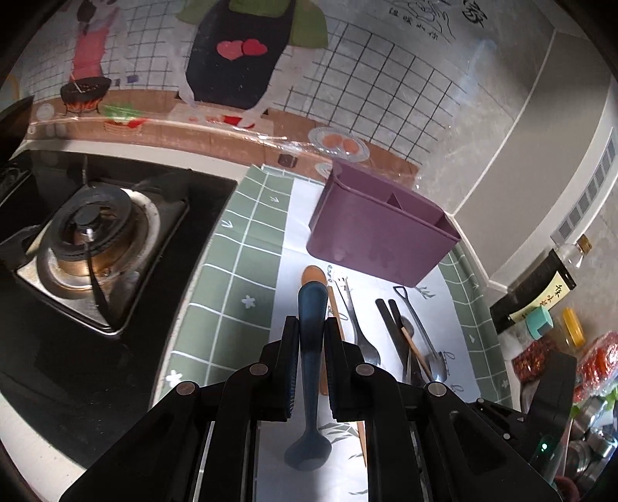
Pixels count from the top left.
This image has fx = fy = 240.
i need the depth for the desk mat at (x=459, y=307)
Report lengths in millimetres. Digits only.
350
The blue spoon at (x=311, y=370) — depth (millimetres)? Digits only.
119
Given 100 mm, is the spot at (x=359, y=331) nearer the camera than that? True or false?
false
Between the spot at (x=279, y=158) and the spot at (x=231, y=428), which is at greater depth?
spot at (x=279, y=158)
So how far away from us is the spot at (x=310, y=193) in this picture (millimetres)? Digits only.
408
